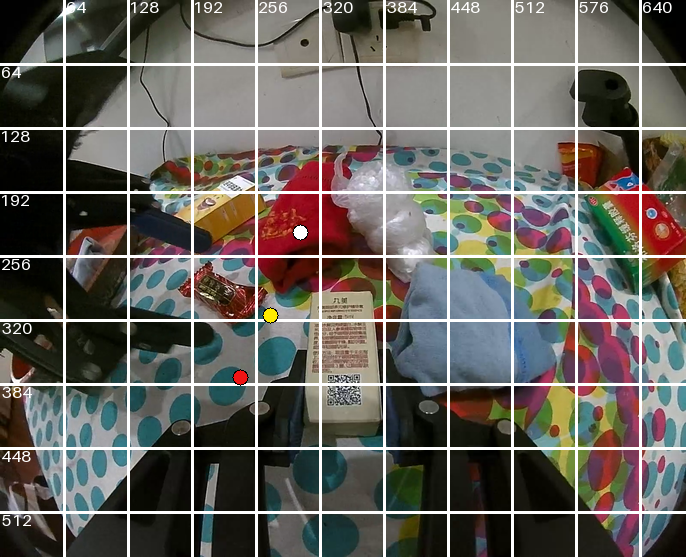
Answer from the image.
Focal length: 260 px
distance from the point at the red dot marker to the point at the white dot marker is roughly 3.5 inches
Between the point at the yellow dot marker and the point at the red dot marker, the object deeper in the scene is the point at the yellow dot marker.
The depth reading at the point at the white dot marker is 5.7 inches.
